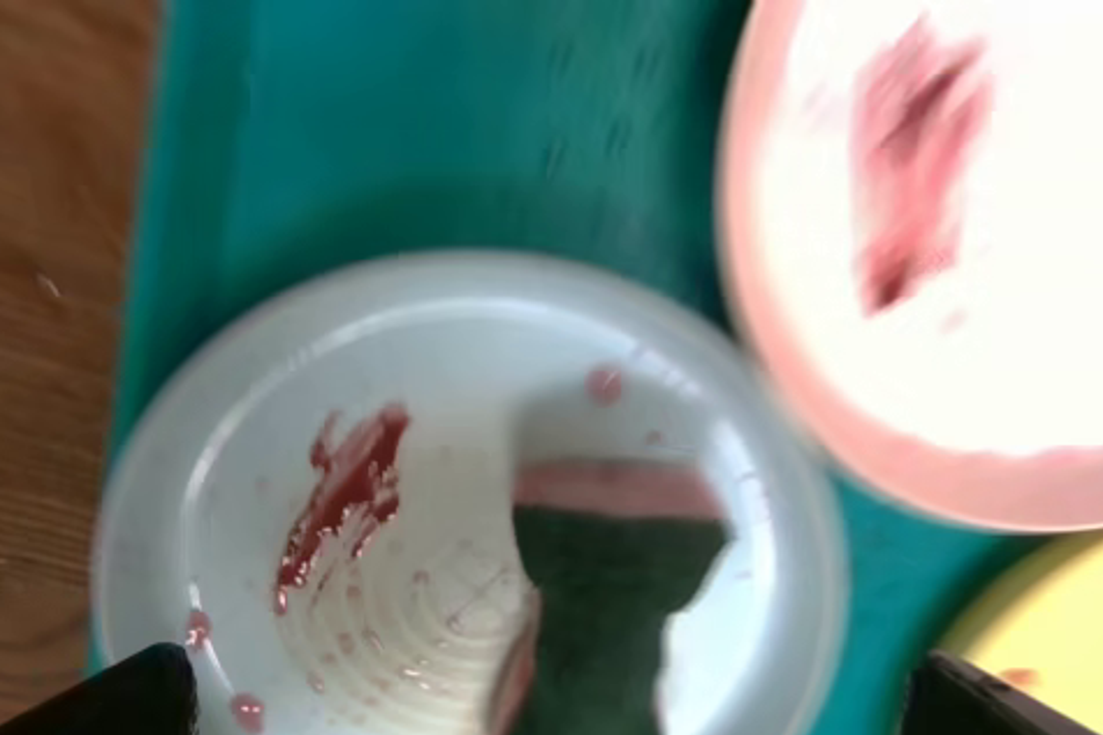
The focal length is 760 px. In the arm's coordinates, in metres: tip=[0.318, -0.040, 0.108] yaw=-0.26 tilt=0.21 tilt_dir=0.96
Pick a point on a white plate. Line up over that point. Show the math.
White plate: at (462, 335)
Spot straight below the gripper: (515, 449)
Gap right in the image ≈ -0.013 m
Gap up in the image ≈ 0.031 m
Image right, in the arm's axes = (cos(yaw), sin(yaw)) = (cos(-0.26), sin(-0.26)) = (0.966, -0.257)
Image up, in the arm's axes = (-sin(yaw), cos(yaw)) = (0.257, 0.966)
Move = gap right × image right + gap up × image up = -0.013 × (0.966, -0.257) + 0.031 × (0.257, 0.966) = (-0.005, 0.033) m
Goal = tip + move = (0.318, -0.040) + (-0.005, 0.033) = (0.313, -0.007) m
Distance to move = √((-0.005)² + 0.033²) = 0.033 m
Lined up to begin with (within 0.02 m)? 0.033 ≥ 0.02, so no
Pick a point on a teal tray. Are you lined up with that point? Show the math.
Teal tray: at (378, 126)
Spot straight below the gripper: (515, 449)
Gap right in the image ≈ -0.032 m
Gap up in the image ≈ 0.078 m
Image right, in the arm's axes = (cos(yaw), sin(yaw)) = (cos(-0.26), sin(-0.26)) = (0.966, -0.257)
Image up, in the arm's axes = (-sin(yaw), cos(yaw)) = (0.257, 0.966)
Move = gap right × image right + gap up × image up = -0.032 × (0.966, -0.257) + 0.078 × (0.257, 0.966) = (-0.011, 0.084) m
Goal = tip + move = (0.318, -0.040) + (-0.011, 0.084) = (0.307, 0.044) m
Distance to move = √((-0.011)² + 0.084²) = 0.085 m
Lined up (within 0.02 m)? 0.085 ≥ 0.02, so no
